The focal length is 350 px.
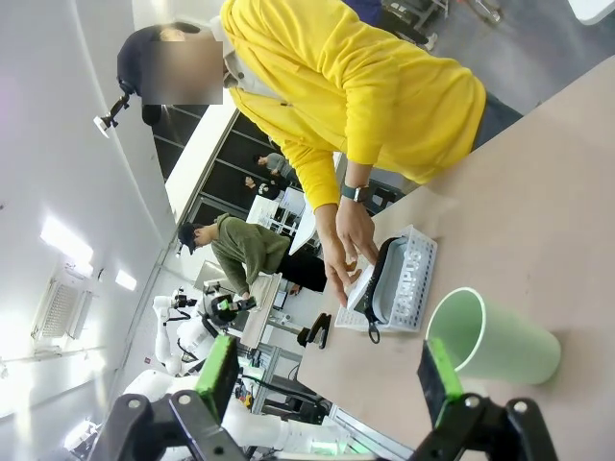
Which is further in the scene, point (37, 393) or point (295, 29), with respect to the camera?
point (37, 393)

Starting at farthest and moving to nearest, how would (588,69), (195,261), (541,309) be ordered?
(195,261)
(588,69)
(541,309)

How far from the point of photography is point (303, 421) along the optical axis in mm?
2427

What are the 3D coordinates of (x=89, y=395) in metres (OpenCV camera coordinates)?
(-2.863, 2.062, 3.603)

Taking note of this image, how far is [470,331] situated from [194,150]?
19.477 ft

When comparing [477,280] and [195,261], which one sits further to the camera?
[195,261]

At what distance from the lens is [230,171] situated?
19.344 ft

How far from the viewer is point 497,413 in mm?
90

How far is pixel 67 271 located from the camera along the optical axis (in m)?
2.451

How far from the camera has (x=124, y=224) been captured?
342.1 cm

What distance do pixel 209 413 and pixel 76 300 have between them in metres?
3.466

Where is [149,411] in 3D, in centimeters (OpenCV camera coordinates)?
(-4.7, 5.1, 8.6)

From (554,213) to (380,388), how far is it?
48.4 cm

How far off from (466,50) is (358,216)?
2934mm

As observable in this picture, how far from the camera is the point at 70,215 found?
2269 mm

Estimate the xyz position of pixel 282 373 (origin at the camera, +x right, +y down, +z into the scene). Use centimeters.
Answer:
(-22.5, 115.6, 282.4)

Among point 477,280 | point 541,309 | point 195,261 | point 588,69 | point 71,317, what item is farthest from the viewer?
point 195,261

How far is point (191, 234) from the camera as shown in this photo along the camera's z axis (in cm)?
241.5

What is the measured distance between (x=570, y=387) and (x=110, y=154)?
10.326ft

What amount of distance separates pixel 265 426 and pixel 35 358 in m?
2.476

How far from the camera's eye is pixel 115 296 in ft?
12.535

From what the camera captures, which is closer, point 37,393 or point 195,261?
point 37,393

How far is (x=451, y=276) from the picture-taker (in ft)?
1.979
